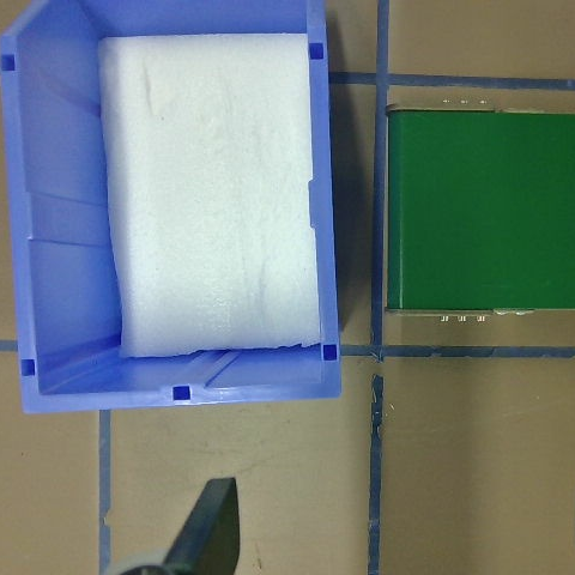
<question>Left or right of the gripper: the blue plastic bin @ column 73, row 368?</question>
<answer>left</answer>
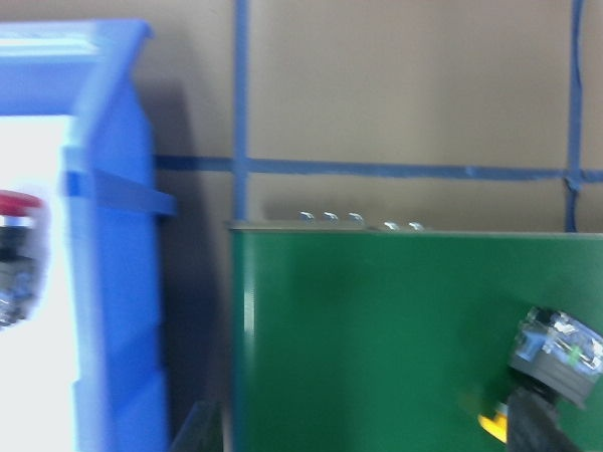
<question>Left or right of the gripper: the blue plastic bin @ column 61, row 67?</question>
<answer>left</answer>
